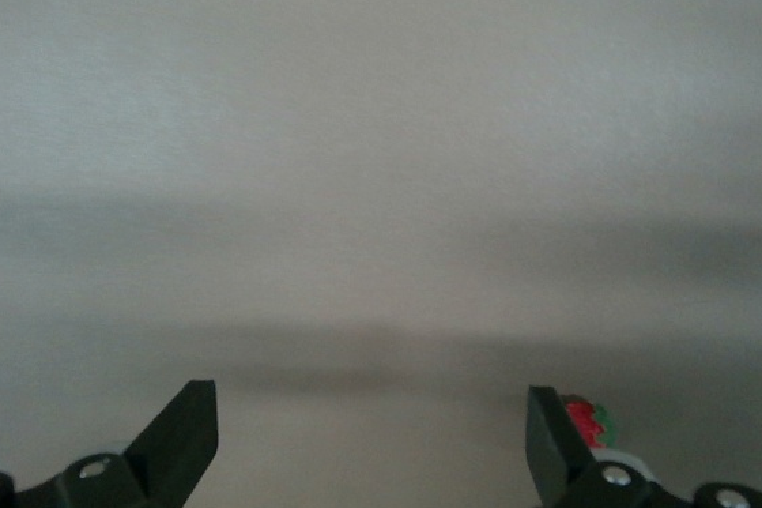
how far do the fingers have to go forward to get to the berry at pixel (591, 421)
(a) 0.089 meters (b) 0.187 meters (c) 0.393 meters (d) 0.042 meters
(a)

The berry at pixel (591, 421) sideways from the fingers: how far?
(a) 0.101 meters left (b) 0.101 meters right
(b)

